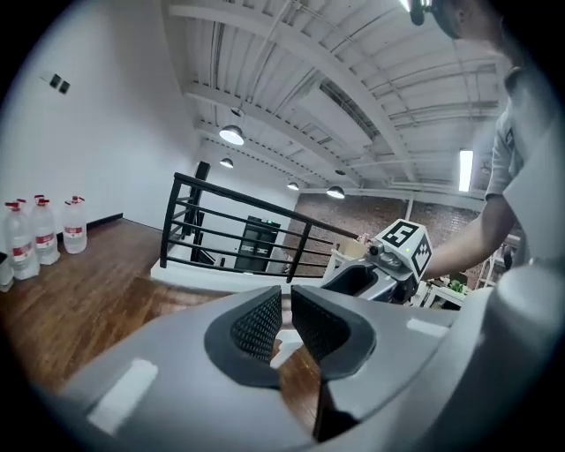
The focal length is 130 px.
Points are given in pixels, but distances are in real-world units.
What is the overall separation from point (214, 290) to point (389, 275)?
4.736 ft

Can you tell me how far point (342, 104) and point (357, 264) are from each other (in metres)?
2.40

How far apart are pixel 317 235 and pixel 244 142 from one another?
15.020 feet

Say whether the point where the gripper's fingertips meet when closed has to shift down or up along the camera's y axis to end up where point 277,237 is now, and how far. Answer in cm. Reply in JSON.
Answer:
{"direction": "down", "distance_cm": 77.9}

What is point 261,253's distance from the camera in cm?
764.2

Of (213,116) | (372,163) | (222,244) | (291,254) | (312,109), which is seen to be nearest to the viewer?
(312,109)

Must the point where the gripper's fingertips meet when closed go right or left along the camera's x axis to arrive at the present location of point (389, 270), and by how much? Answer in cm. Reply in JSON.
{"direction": "right", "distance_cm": 16.3}

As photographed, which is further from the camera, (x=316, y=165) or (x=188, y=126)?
(x=316, y=165)

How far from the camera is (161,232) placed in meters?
1.77

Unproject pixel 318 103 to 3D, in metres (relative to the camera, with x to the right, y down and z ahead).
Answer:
(0.519, -1.785, 1.558)

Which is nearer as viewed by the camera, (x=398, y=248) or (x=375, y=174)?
(x=398, y=248)

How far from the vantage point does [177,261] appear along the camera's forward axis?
3.435 ft

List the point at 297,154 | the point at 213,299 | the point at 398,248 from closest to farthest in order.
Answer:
the point at 398,248 < the point at 213,299 < the point at 297,154

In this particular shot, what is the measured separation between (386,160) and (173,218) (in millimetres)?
3975

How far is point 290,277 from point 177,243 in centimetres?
135.3

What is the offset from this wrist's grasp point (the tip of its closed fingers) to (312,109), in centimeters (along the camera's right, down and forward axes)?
(45.1, -187.0, 161.9)

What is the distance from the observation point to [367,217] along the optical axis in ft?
12.51

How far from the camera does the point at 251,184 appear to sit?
5.89m

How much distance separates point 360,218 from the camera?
4.03m

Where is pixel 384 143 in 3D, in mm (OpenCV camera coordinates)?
(2080, -1651, 2114)

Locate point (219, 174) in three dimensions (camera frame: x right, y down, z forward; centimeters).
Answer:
(-273.3, -210.8, 521.3)

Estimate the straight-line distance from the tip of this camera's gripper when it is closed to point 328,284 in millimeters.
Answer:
135

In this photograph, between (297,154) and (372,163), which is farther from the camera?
(297,154)

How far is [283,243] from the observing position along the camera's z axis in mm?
7718

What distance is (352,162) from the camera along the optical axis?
11.286ft

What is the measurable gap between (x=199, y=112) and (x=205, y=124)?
1.805 ft

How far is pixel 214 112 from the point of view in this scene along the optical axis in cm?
283.3
